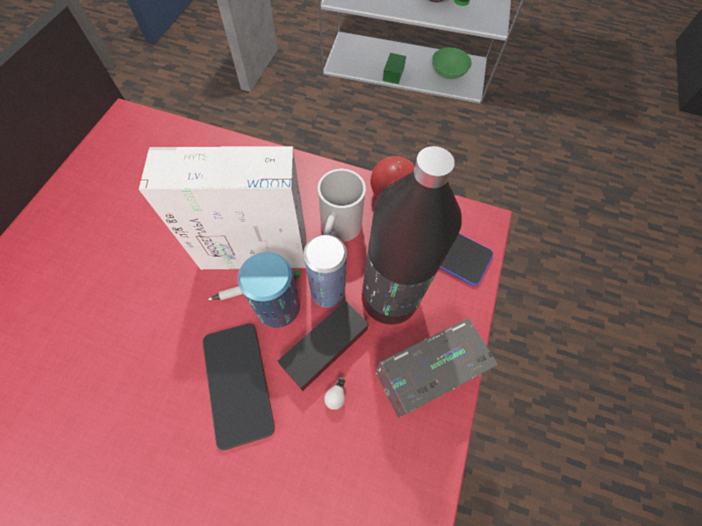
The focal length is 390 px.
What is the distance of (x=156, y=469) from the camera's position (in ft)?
1.58

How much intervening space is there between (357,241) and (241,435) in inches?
12.90

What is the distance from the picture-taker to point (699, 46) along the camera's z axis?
179.8cm

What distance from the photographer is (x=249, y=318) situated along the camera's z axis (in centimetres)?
57.1

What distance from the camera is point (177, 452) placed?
19.36 inches

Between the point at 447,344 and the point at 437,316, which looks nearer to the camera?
the point at 447,344

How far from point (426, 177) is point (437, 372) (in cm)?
26.1

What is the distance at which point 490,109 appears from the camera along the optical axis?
1.77 metres

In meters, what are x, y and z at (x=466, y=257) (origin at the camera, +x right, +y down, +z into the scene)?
(0.184, -0.009, 0.616)

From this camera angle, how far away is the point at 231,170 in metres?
0.43

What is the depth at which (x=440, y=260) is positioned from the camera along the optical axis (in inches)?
15.65

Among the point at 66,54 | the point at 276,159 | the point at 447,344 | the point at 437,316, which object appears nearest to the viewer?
the point at 276,159

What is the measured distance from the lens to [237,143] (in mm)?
715

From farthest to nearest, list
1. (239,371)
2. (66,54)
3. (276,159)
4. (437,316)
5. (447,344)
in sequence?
(66,54)
(437,316)
(239,371)
(447,344)
(276,159)

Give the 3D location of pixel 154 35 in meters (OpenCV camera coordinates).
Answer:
(-0.959, -1.108, 1.877)

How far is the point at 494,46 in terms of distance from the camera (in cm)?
197.0

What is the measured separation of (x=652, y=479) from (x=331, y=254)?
1300mm

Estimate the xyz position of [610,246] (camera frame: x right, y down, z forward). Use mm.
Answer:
(991, -62, 1474)

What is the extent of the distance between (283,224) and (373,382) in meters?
0.25

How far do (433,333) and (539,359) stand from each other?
897 mm

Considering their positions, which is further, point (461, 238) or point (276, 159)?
point (461, 238)

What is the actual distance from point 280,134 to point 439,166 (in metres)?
1.49

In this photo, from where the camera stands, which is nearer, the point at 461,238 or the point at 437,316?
the point at 437,316
